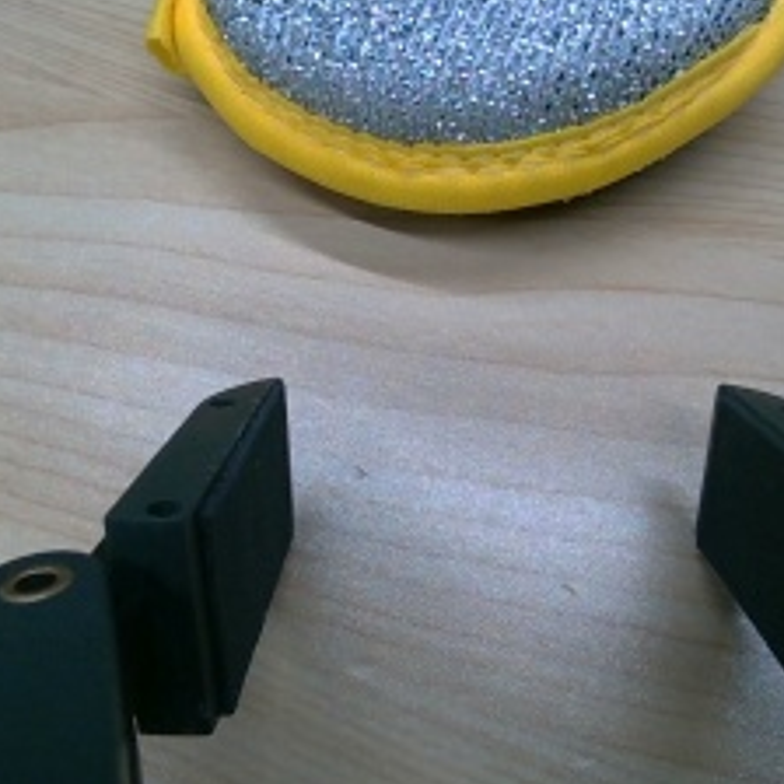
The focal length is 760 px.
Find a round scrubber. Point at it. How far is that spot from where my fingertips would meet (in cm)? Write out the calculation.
Where the fingertips would meet: at (495, 471), depth: about 11.2 cm
Round scrubber: at (446, 103), depth: about 11.3 cm
Ahead = object depth - fingertip depth = 11.3 - 11.2 = 0.1 cm
Right of the fingertips: about -0.7 cm
Down from the fingertips: about -5.5 cm
Straight-line distance = sqrt(ahead^2 + right^2 + down^2) = sqrt(0.1^2 + (-0.7)^2 + (-5.5)^2) = 5.5 cm
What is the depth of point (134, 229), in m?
0.134
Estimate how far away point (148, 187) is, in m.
0.138
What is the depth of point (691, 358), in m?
0.123
